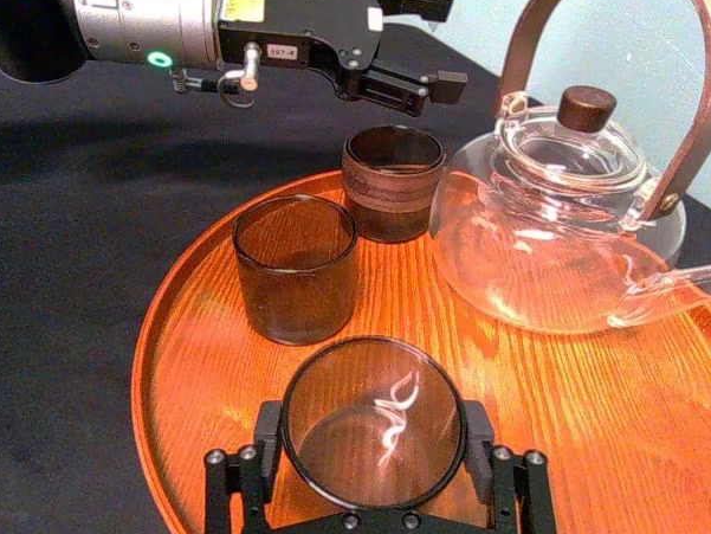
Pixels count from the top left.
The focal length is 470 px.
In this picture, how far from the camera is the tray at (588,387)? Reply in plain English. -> Relative to the camera, the tray at (588,387) sits at a depth of 25.0 cm.
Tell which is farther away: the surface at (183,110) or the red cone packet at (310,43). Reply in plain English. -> I don't see the red cone packet anywhere in the frame.
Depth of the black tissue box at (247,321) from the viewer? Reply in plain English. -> I'd need a view that shows the black tissue box, and this one doesn't.
